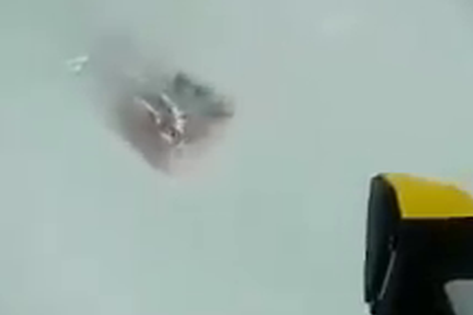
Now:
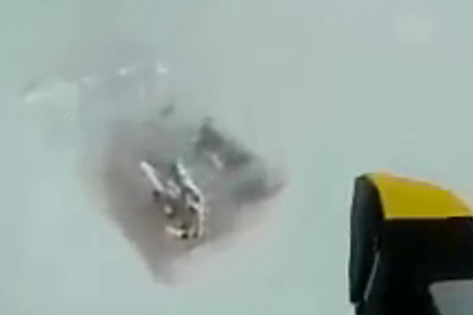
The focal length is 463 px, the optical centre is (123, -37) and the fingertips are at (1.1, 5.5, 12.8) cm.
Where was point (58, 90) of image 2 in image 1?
[71, 69]
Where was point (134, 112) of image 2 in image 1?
[132, 77]
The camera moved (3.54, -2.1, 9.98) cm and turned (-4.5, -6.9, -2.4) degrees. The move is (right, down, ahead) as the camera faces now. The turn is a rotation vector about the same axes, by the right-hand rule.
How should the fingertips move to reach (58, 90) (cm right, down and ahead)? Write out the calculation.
Same point in image 1: (71, 69)
Lens distortion: small
Corrected for the turn = (71, 69) rotated by (4.5, 6.9, 2.4) degrees = (124, 30)
Disparity in x = 124 - 58 = 66 px
Pixels from centre = 124 - 123 = 1 px
Depth = (focal length · move right - pixels from centre · move ahead) / disparity = (463 · 3.54 - 1 · 9.98) / 66 = (1639.02 - 9.98) / 66 = 1629.04 / 66 = 24.7 cm
Right of the camera ≈ -3.6 cm
Down from the camera ≈ 7.0 cm
Offset = (right, down, depth) - fingertips = (-3.6, 7.0, 24.7) - (1.1, 5.5, 12.8) = (-4.7, 1.5, 11.9) cm
Between the fingers? no
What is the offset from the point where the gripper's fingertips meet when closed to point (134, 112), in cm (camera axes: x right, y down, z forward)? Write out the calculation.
Same point in image 1: (132, 77)
Lens distortion: small
Corrected for the turn = (132, 77) rotated by (4.5, 6.9, 2.4) degrees = (184, 41)
Disparity in y = 41 - 112 = -71 px
Pixels from centre = 41 - (-37) = 78 px
Depth = (focal length · move down - pixels from centre · move ahead) / disparity = (463 · (-2.1) - 78 · 9.98) / (-71) = (-972.3 - 778.44) / (-71) = -1750.74 / (-71) = 24.7 cm
Right of the camera ≈ 0.6 cm
Down from the camera ≈ 8.2 cm
Offset = (right, down, depth) - fingertips = (0.6, 8.2, 24.7) - (1.1, 5.5, 12.8) = (-0.5, 2.7, 11.9) cm
Between the fingers? no
